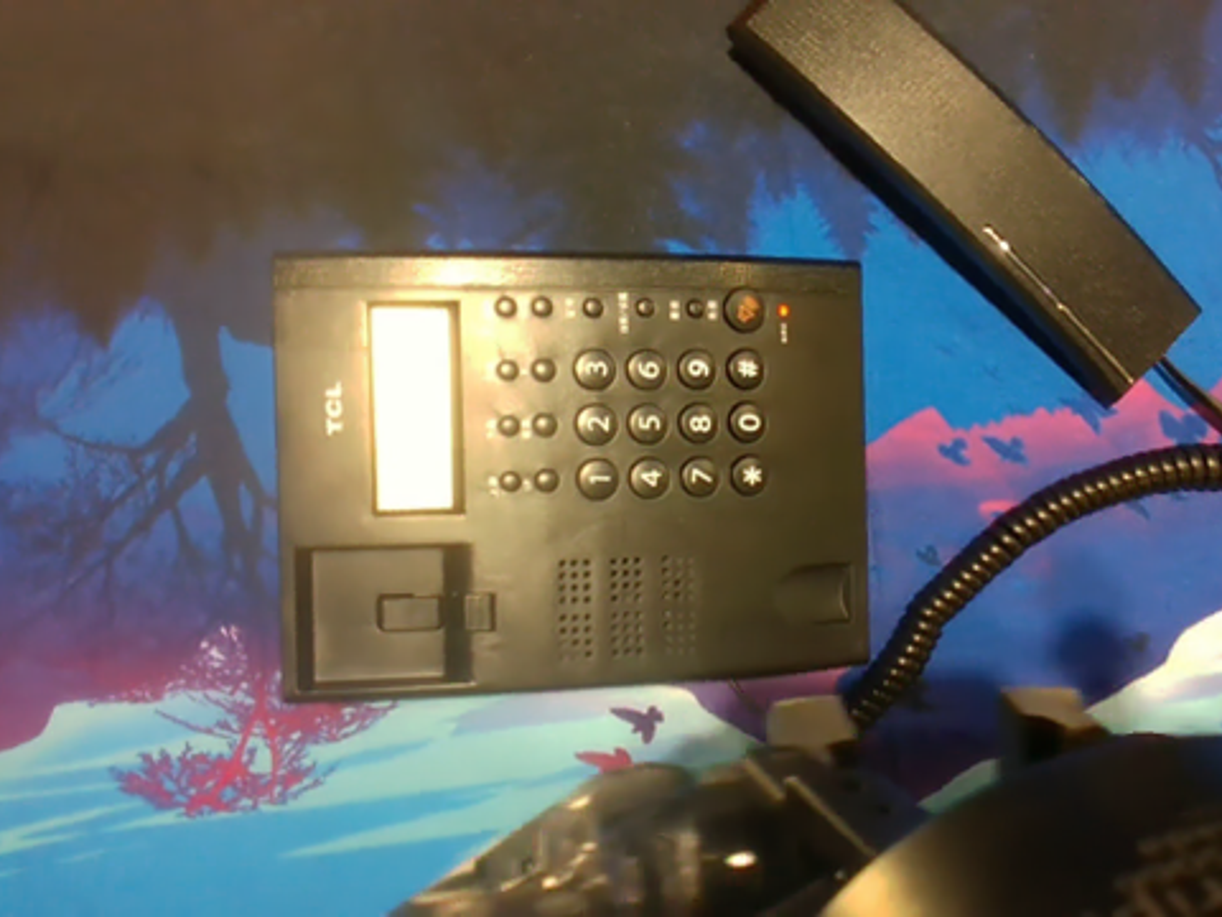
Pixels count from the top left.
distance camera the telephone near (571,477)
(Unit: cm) Roughly 38cm from the viewpoint.
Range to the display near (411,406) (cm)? Roughly 37cm from the viewpoint.
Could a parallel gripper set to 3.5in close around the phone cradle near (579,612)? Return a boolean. False
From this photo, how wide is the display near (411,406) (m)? About 0.03m.
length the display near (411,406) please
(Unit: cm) Best guess, 7cm.
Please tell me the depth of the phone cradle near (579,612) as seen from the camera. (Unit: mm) The camera is 383mm from the phone cradle near (579,612).
